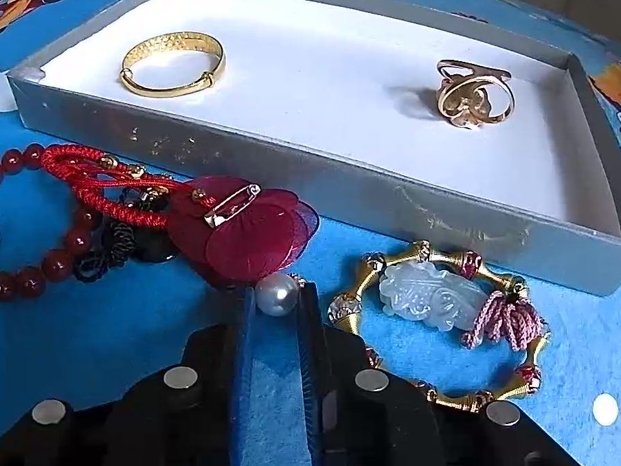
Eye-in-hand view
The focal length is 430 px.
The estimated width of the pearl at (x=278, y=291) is 1.2 cm.
